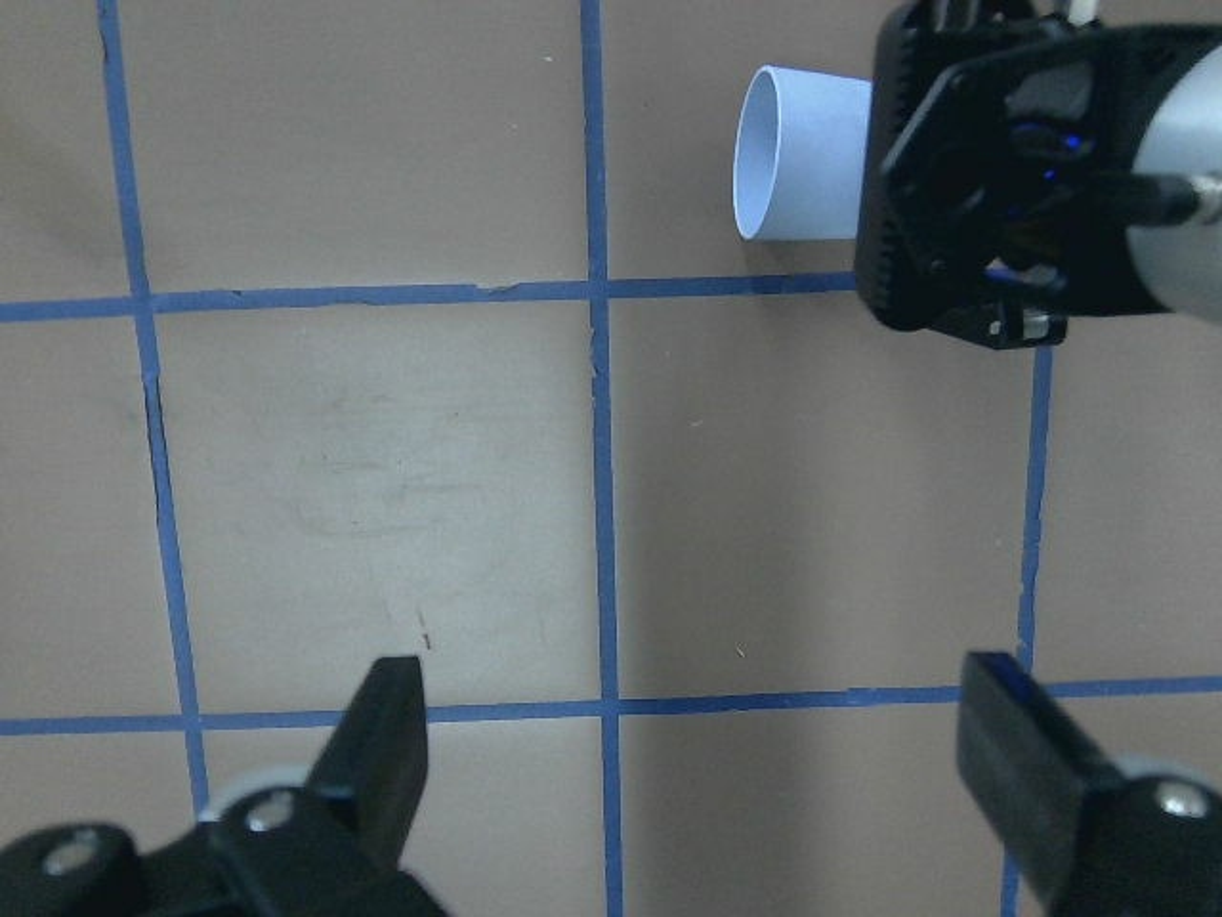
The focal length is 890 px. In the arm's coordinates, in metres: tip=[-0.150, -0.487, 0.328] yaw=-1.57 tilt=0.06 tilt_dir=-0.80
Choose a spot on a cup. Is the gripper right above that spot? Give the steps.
Cup: pixel (804, 176)
Spot straight below the gripper: (636, 427)
Offset right in the image ≈ 0.070 m
Offset up in the image ≈ 0.117 m
Image right, in the arm's axes = (cos(yaw), sin(yaw)) = (cos(-1.57), sin(-1.57)) = (0.001, -1.000)
Image up, in the arm's axes = (-sin(yaw), cos(yaw)) = (1.000, 0.001)
Move = offset right × image right + offset up × image up = 0.070 × (0.001, -1.000) + 0.117 × (1.000, 0.001) = (0.117, -0.070) m
Target = tip + move = (-0.150, -0.487) + (0.117, -0.070) = (-0.033, -0.557) m
Distance to move = √(0.117² + (-0.070)²) = 0.136 m
Lined up (within 0.02 m)? 0.136 ≥ 0.02, so no
